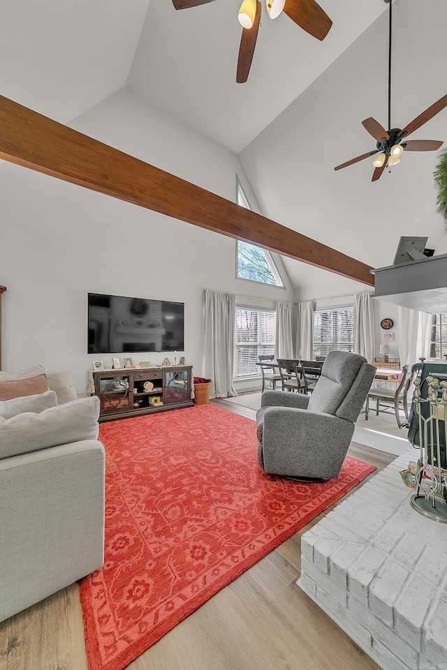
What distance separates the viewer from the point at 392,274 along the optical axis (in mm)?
1129

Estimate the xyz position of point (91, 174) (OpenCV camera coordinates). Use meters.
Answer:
(-0.80, -0.98, 1.61)

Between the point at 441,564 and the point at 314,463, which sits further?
the point at 314,463

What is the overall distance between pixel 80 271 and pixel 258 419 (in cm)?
329

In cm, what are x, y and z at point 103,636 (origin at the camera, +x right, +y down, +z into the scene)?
(-47, 119, 105)

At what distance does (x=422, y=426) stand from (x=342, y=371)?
2.57 ft

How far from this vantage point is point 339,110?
3793 mm

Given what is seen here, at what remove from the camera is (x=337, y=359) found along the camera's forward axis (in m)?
2.37

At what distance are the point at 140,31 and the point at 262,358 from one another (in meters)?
5.16

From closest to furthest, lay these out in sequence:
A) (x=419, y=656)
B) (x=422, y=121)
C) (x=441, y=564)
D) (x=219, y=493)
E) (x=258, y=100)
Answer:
(x=419, y=656) → (x=441, y=564) → (x=219, y=493) → (x=422, y=121) → (x=258, y=100)

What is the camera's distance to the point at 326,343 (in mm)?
6535

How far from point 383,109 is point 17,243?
5.16 m

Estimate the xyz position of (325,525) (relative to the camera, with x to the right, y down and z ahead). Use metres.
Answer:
(0.49, 0.92, 1.28)

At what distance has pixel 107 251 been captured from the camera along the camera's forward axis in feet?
13.4

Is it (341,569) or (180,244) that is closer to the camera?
(341,569)

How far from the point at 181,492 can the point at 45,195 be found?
4072mm

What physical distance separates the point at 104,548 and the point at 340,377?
1952 mm

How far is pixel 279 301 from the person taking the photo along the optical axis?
670cm

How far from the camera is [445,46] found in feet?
9.41

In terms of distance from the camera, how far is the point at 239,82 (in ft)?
7.16

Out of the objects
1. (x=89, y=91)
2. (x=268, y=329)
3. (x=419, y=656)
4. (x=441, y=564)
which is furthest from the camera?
(x=268, y=329)

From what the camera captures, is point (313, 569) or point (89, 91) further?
point (89, 91)

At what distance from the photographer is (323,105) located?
3.86 meters
